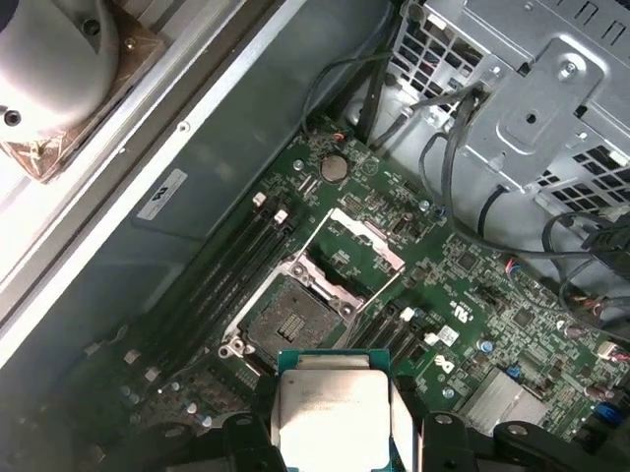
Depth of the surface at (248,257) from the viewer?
29.6 centimetres.
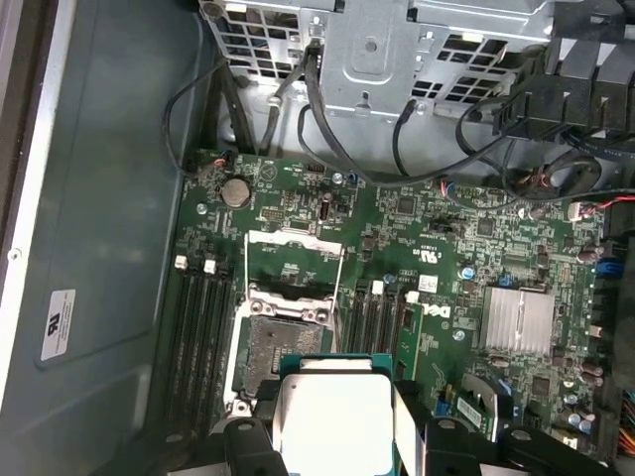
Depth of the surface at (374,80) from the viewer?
20.6 centimetres.
